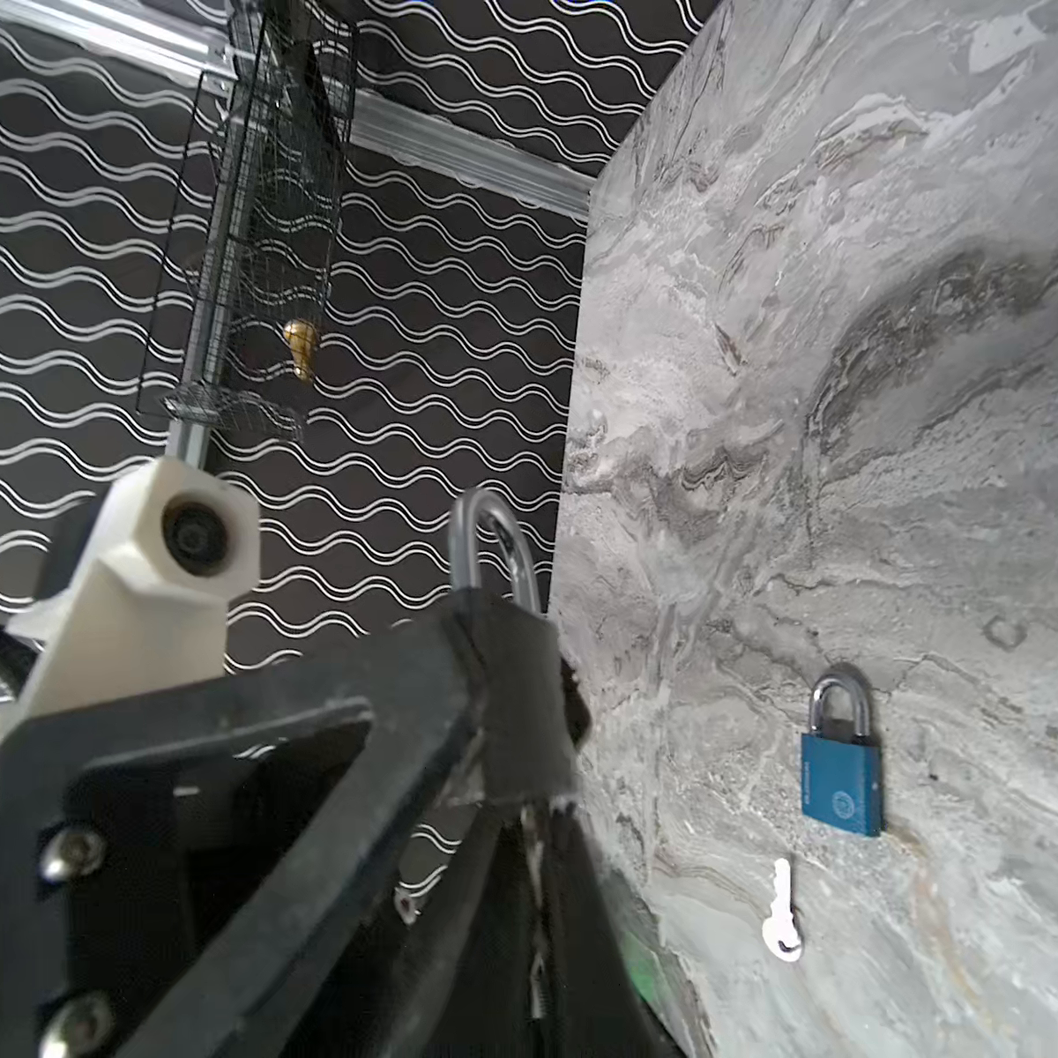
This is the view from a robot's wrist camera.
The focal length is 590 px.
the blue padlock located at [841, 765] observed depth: 262 mm.
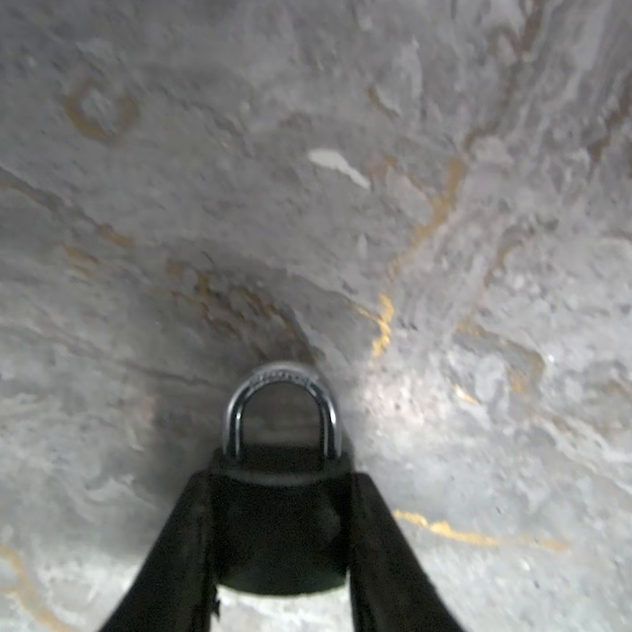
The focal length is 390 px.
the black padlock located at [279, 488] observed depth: 85 mm.
